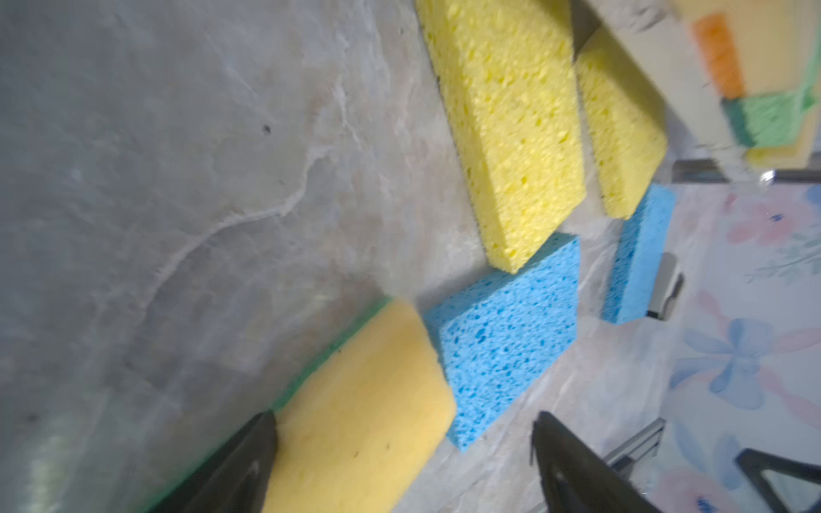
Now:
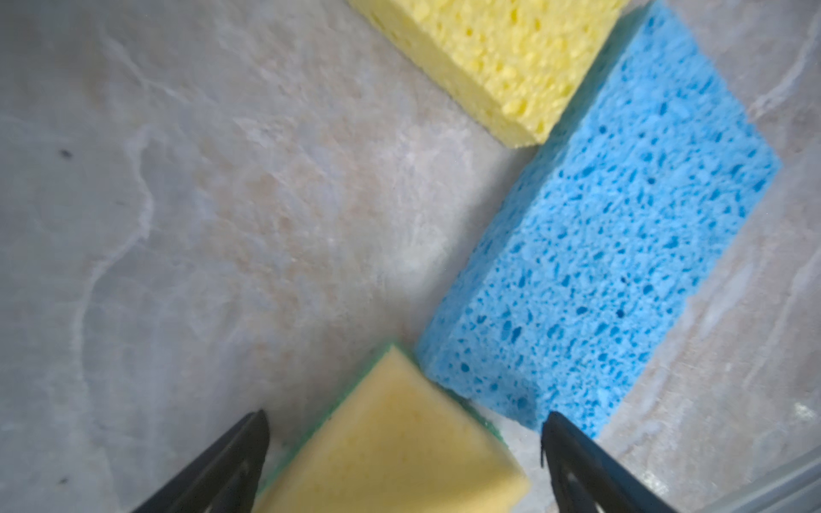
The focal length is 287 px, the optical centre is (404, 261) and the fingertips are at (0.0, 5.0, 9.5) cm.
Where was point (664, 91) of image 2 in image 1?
[561, 273]
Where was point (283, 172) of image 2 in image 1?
[388, 219]
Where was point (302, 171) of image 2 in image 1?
[398, 224]
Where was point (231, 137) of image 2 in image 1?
[372, 183]
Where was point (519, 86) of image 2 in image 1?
[515, 243]
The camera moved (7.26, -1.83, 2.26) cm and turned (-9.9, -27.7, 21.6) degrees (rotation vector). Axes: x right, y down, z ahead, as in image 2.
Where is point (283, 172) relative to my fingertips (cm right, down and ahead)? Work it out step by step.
Same point in image 1: (388, 219)
Lens distortion: small
Without the rotation = (388, 219) rotated by (9.9, 27.7, -21.6) degrees = (506, 143)
Shift in x = 506 - 283 = 223 px
Pixels from centre = 506 - 404 = 102 px
Depth = (focal length * move right - pixels from centre * move ahead) / shift = (287 * 7.26 - 102 * 2.26) / 223 = (2083.62 - 230.52) / 223 = 1853.1 / 223 = 8.3 cm
Right of the camera ~ -3.5 cm
Down from the camera ~ -2.4 cm
Offset = (right, down, depth) - fingertips = (-3.5, -2.4, 8.3) - (0.0, 5.0, 9.5) = (-3.5, -7.4, -1.2) cm
Between the fingers? no
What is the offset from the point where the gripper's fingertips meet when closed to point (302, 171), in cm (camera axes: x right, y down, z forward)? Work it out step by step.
Same point in image 1: (398, 224)
Lens distortion: small
Without the rotation = (398, 224) rotated by (9.9, 27.7, -21.6) degrees = (520, 142)
Shift in x = 520 - 302 = 218 px
Pixels from centre = 520 - 404 = 116 px
Depth = (focal length * move right - pixels from centre * move ahead) / shift = (287 * 7.26 - 116 * 2.26) / 218 = (2083.62 - 262.16) / 218 = 1821.46 / 218 = 8.4 cm
Right of the camera = (x - centre x) * depth / focal length = (302 - 404) * 8.4 / 287 = -3.0 cm
Down from the camera = (y - centre y) * depth / focal length = (171 - 261) * 8.4 / 287 = -2.6 cm
Offset = (right, down, depth) - fingertips = (-3.0, -2.6, 8.4) - (0.0, 5.0, 9.5) = (-3.0, -7.6, -1.1) cm
Between the fingers? no
